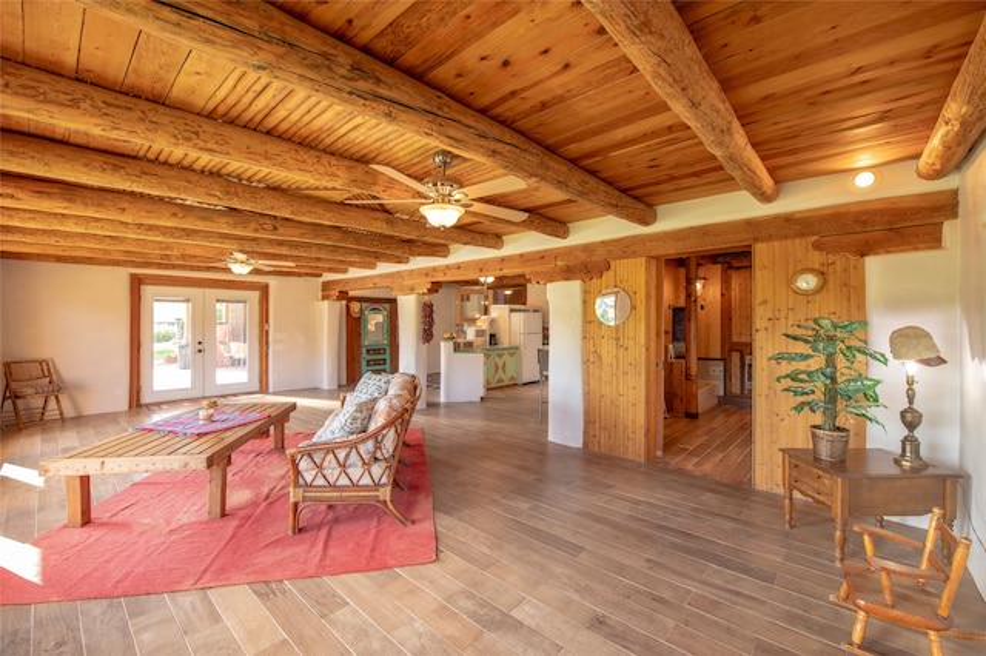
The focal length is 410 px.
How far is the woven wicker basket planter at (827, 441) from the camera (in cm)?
273.2
